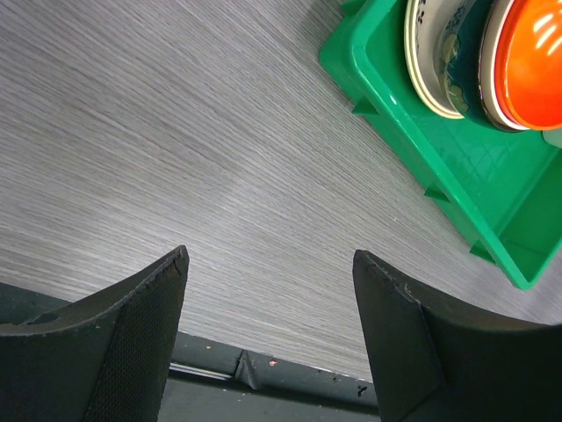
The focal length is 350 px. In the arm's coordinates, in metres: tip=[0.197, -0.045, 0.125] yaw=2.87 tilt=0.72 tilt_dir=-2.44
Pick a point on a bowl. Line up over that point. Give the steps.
Bowl: at (529, 48)
Where the gripper would land: (203, 195)
Error right in the picture ≈ 0.196 m
Error up in the picture ≈ 0.099 m
Picture right, in the arm's axes = (cos(yaw), sin(yaw)) = (cos(2.87), sin(2.87)) = (-0.963, 0.268)
Picture up, in the arm's axes = (-sin(yaw), cos(yaw)) = (-0.268, -0.963)
Move = error right · picture right + error up · picture up = 0.196 · (-0.963, 0.268) + 0.099 · (-0.268, -0.963) = (-0.215, -0.043) m
New position = tip + move = (0.197, -0.045) + (-0.215, -0.043) = (-0.018, -0.088) m
Length of the move = √((-0.215)² + (-0.043)²) = 0.219 m
Lined up before moving (within 0.02 m)? 0.219 ≥ 0.02, so no
